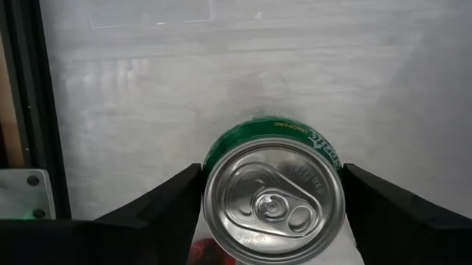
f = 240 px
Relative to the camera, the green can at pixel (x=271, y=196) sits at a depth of 94 millimeters.
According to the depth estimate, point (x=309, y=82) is 207 millimeters from the camera.
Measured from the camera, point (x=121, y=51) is 203 millimeters away.
